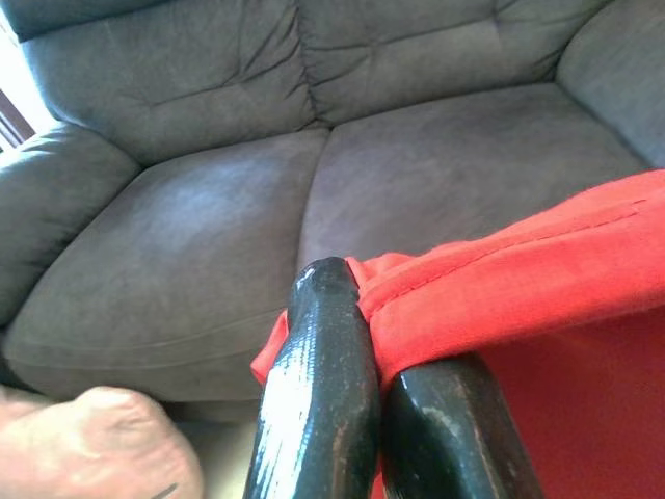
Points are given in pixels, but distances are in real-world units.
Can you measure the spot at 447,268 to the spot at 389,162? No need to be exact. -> 24 in
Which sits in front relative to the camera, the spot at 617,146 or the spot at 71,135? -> the spot at 617,146
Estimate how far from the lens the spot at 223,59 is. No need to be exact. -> 35 in
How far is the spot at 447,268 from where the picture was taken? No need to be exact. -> 3 in
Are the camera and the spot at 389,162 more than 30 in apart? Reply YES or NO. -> NO
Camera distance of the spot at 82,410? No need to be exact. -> 25 in
